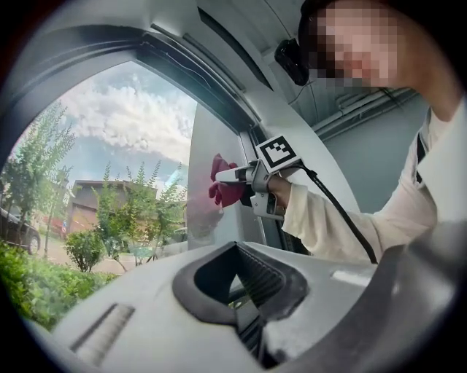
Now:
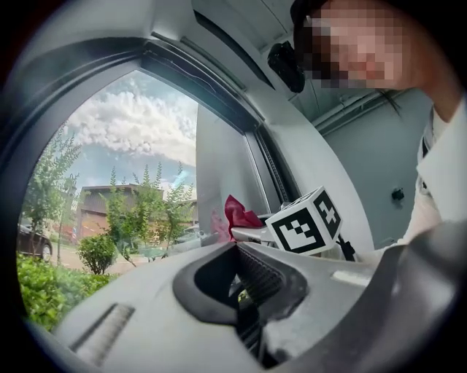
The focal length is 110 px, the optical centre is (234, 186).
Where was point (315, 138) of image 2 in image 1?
[313, 142]
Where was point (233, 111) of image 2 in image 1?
[228, 109]
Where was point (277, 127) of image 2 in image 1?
[273, 128]
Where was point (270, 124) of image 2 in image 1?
[266, 125]
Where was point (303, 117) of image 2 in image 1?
[302, 121]
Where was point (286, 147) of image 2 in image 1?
hidden
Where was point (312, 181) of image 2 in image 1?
[308, 186]
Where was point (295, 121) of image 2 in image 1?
[293, 123]
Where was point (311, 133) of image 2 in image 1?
[309, 136]
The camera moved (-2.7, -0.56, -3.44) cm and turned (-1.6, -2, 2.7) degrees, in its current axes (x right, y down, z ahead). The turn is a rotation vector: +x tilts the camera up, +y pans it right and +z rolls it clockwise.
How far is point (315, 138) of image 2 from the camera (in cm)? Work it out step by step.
In image 1: (313, 142)
Lens distortion: too large to triangulate
Depth by eye ≈ 44.6 cm
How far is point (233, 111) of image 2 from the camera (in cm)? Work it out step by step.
In image 1: (228, 109)
Lens distortion: too large to triangulate
Depth by eye ≈ 51.3 cm
